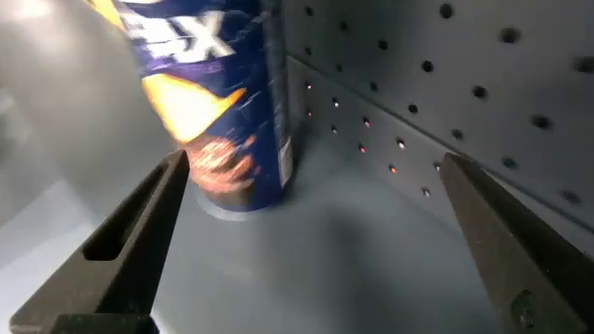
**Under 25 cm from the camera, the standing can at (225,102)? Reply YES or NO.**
YES.

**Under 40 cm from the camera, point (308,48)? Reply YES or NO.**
YES.

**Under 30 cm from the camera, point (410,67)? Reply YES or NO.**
YES.

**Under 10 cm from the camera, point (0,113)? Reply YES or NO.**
NO.

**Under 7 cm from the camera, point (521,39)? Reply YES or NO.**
NO.

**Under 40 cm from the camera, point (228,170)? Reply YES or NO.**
YES.

